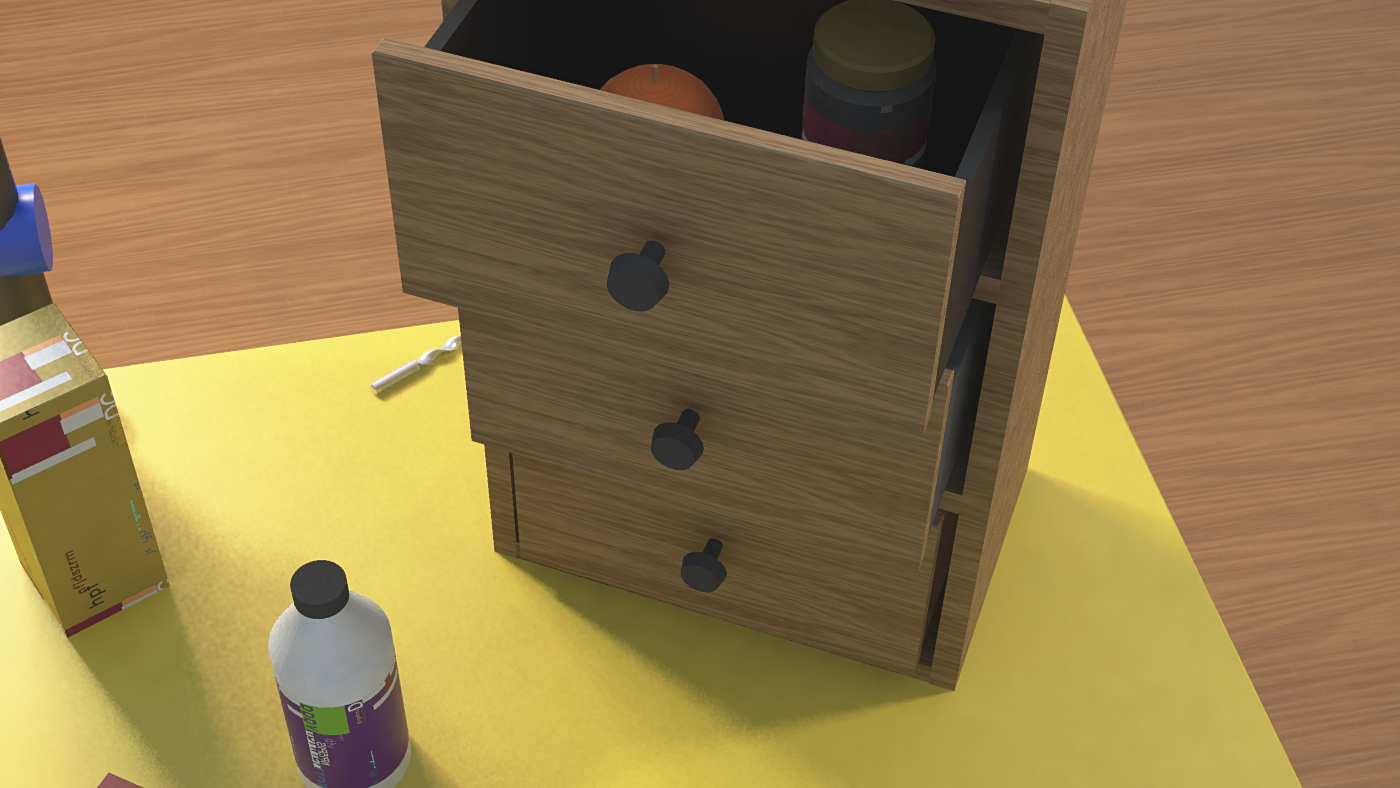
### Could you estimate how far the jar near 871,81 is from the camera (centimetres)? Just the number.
93.0

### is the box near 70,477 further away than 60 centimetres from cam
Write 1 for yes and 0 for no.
1

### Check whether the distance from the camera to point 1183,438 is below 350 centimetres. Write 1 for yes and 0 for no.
1

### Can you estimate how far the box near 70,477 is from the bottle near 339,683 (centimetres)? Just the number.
21.8

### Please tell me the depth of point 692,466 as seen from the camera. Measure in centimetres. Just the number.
106.4

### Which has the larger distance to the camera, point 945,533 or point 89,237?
point 89,237

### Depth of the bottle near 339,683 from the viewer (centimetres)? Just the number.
108.0

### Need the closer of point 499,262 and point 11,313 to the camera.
point 499,262

